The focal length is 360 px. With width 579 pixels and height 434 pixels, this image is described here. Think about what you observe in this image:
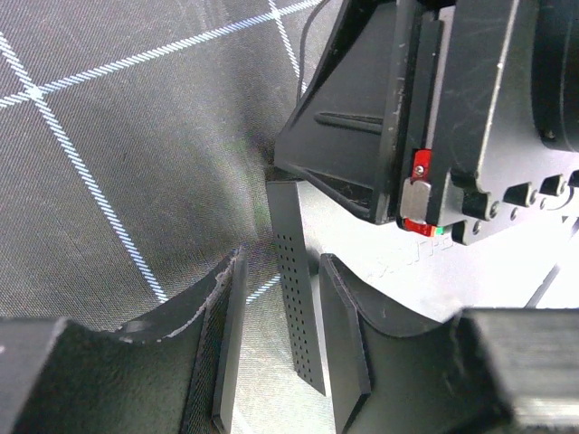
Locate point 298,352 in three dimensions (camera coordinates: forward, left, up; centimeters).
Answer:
(17.1, -0.4, -6.4)

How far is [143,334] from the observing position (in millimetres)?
67

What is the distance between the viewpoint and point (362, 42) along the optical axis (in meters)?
0.10

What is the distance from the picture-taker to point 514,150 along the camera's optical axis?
0.223ft

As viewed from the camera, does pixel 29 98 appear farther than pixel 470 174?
Yes

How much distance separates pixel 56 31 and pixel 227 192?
0.08 meters

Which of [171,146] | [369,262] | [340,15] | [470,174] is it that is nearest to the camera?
[470,174]

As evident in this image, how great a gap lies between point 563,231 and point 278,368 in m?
0.34

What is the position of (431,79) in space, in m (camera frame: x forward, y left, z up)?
(0.071, -0.028, 0.028)

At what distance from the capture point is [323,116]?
0.398ft

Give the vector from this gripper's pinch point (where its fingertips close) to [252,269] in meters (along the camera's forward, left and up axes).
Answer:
(0.014, 0.014, -0.005)

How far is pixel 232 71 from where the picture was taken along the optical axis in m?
0.15

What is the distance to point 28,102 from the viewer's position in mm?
114

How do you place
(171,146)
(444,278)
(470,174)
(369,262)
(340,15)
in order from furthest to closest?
(444,278) > (369,262) > (171,146) > (340,15) > (470,174)

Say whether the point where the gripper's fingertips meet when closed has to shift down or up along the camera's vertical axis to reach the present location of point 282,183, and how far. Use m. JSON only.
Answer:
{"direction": "up", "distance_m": 0.033}

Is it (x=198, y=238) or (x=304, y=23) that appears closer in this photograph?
(x=198, y=238)

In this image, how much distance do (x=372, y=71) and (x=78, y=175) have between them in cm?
10.3

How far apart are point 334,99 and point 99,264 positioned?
0.10 metres

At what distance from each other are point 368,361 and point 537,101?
0.191ft

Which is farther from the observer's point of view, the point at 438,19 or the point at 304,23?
the point at 304,23

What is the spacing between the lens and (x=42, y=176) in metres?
0.12

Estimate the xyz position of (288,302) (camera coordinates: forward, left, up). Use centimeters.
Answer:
(16.9, 0.1, -4.0)

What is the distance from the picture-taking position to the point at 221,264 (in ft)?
0.42

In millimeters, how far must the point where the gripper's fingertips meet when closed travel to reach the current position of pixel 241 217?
28

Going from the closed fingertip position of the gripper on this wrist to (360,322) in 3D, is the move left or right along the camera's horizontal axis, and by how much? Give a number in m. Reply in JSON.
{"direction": "right", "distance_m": 0.019}

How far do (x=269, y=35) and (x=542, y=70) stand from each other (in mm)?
125

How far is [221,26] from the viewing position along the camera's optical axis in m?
0.15
